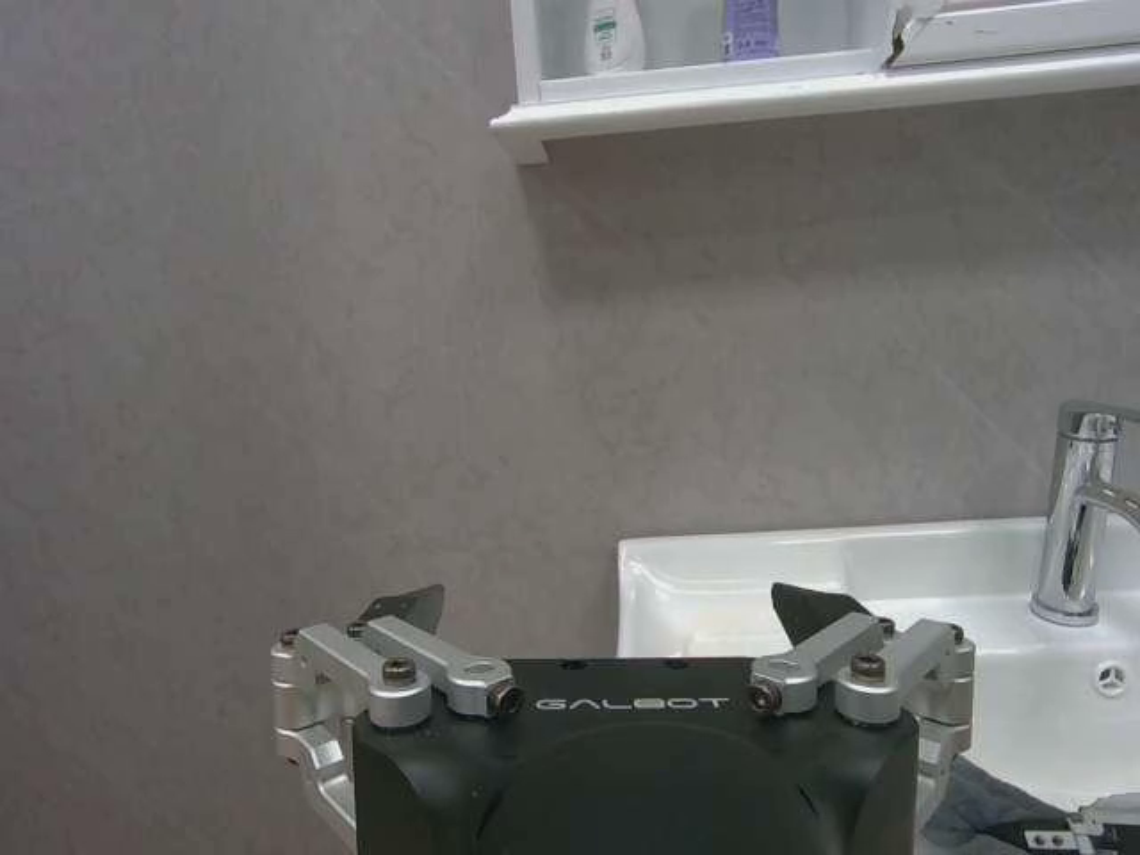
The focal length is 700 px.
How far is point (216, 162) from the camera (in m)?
0.66
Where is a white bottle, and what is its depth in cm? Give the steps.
Location: (613, 34)
Edges: (586, 37), (643, 37)
Size in the image = 643 - 586 = 57 px
Physical size ≈ 4.4 cm
Depth = focal length × physical size / size in the image = 700 × 4.4 / 57 = 54.0 cm
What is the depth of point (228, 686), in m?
0.77
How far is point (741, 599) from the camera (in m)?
0.66
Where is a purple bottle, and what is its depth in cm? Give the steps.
Location: (752, 27)
Edges: (724, 31), (777, 31)
Size in the image = 777 - 724 = 53 px
Physical size ≈ 4.1 cm
Depth = focal length × physical size / size in the image = 700 × 4.1 / 53 = 54.2 cm
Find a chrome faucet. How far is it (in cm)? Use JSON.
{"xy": [1083, 521], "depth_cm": 58.6}
